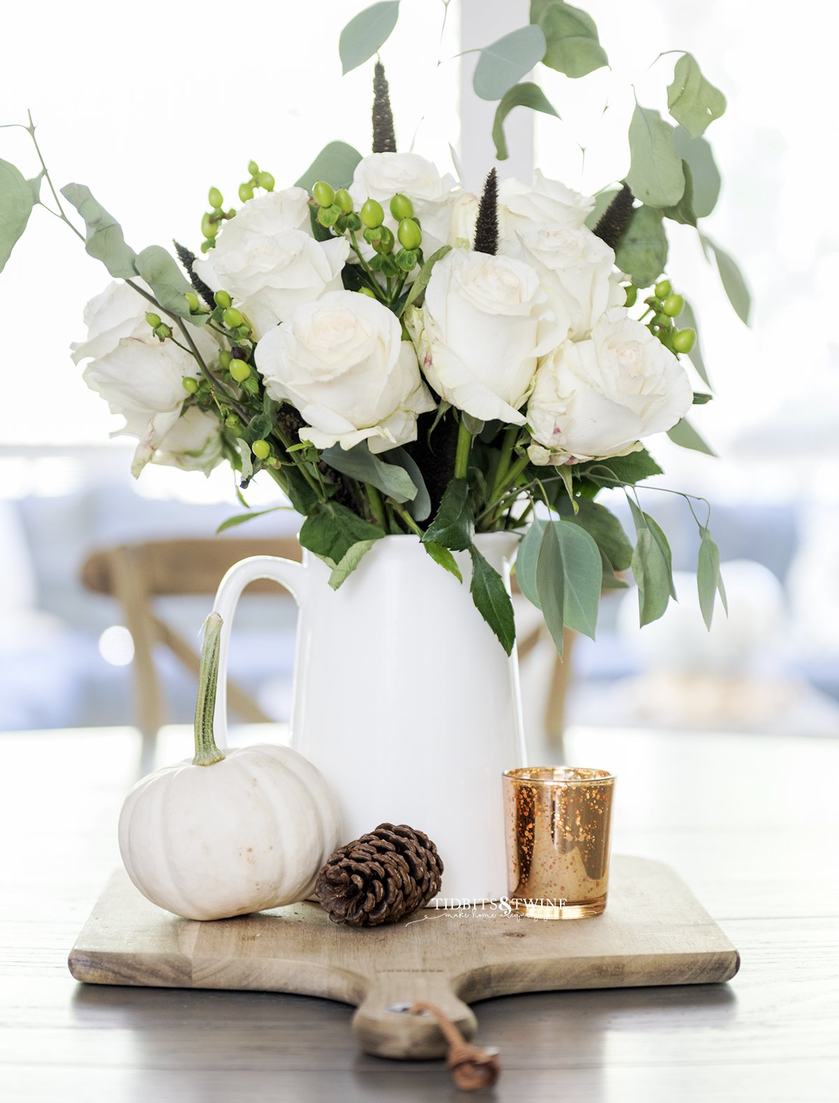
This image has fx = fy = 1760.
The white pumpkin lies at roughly 83 cm from the camera.
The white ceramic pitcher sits 90 cm from the camera.
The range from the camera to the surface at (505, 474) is 90 cm.
